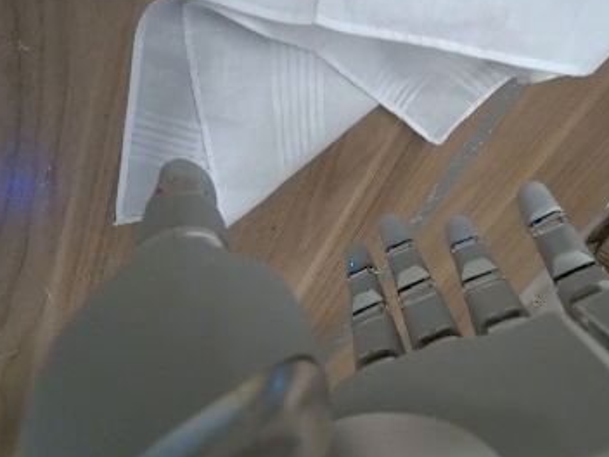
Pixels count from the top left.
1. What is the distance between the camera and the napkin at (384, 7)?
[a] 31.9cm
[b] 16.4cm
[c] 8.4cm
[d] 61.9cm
[b]
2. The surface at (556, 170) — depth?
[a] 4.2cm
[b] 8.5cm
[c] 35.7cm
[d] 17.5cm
[c]
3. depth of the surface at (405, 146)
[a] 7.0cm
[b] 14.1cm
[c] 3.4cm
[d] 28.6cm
[d]
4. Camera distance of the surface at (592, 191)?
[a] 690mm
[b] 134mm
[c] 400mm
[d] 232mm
[c]
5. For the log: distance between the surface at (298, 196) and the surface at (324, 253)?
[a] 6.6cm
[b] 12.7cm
[a]
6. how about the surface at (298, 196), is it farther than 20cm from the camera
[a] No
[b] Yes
[b]
